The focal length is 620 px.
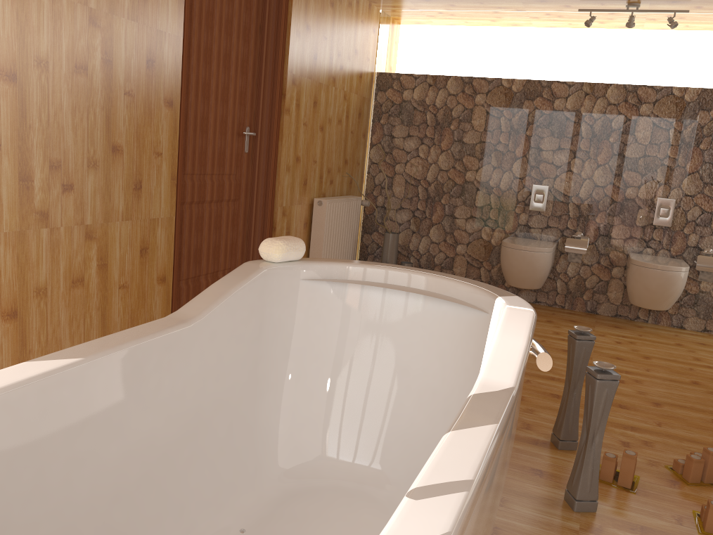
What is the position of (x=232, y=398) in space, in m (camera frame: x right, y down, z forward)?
(-0.35, 0.37, 1.75)

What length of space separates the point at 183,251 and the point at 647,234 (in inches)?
129

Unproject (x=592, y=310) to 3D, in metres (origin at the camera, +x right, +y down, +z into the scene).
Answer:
(1.81, 0.33, 4.78)

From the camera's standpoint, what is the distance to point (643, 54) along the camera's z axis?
174 inches

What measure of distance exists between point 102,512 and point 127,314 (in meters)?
1.64

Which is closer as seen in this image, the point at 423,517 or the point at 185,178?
the point at 423,517

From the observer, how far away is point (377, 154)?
5243 millimetres

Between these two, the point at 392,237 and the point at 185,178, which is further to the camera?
the point at 392,237

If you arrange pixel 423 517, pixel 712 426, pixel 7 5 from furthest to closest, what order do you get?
pixel 712 426 > pixel 7 5 > pixel 423 517

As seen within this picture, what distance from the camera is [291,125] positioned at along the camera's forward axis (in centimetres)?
398

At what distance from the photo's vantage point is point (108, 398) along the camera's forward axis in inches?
51.3

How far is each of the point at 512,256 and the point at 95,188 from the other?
2.92 meters

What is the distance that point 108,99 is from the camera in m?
2.52

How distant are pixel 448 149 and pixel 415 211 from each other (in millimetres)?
573

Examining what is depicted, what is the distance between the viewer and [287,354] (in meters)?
1.96

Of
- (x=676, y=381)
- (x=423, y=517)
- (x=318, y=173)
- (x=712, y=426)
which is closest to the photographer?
(x=423, y=517)

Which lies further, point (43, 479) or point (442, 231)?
point (442, 231)

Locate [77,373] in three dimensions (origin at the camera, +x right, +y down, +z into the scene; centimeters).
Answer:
(-54, 21, 122)

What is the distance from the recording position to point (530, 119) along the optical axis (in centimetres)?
476

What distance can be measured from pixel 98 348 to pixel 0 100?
125 centimetres

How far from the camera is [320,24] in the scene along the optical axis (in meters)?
4.13

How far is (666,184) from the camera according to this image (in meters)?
4.47

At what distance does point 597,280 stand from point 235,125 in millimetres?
2906
